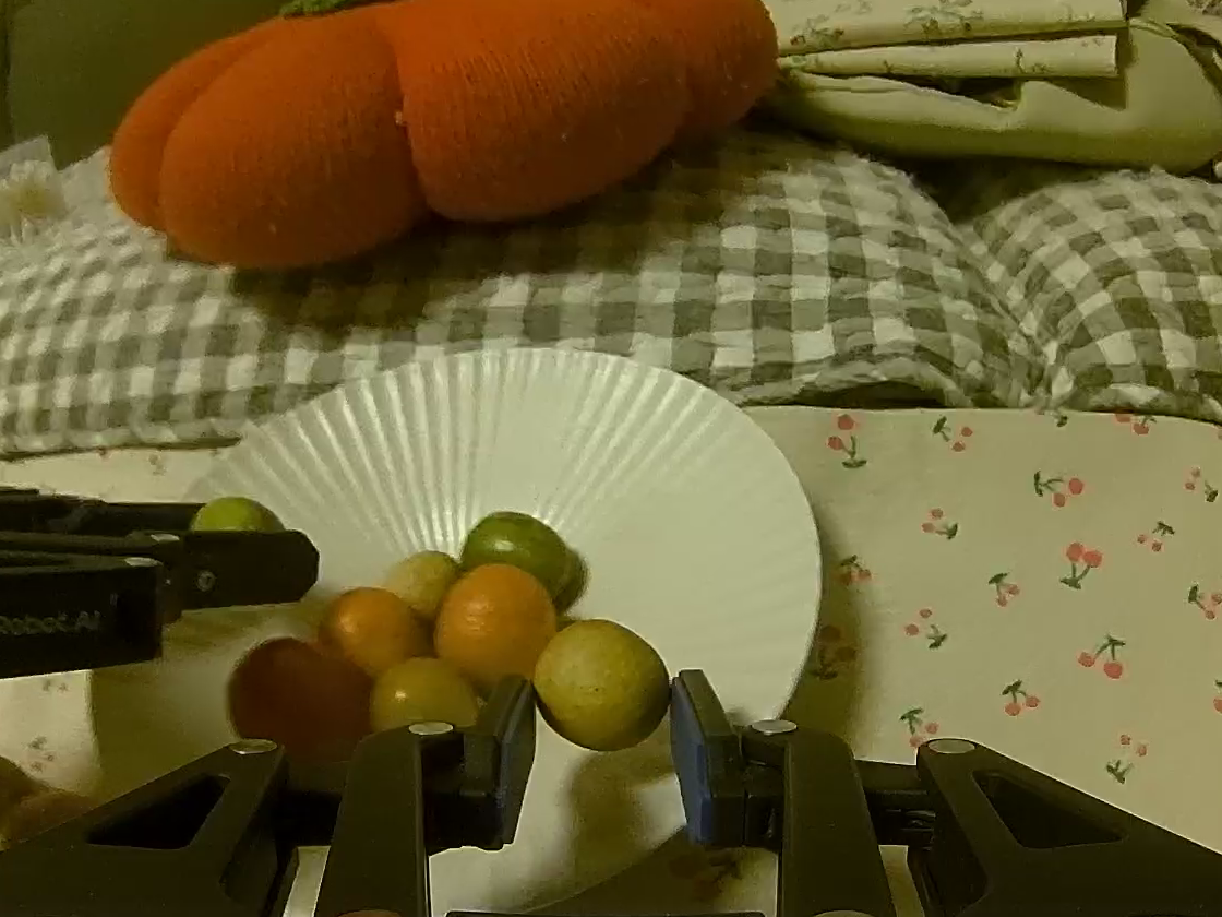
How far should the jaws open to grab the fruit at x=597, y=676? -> 23 millimeters
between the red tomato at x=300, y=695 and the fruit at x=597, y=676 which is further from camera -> the red tomato
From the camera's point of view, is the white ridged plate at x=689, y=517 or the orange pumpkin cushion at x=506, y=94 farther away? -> the orange pumpkin cushion
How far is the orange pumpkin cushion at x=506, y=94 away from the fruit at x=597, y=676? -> 241 millimeters
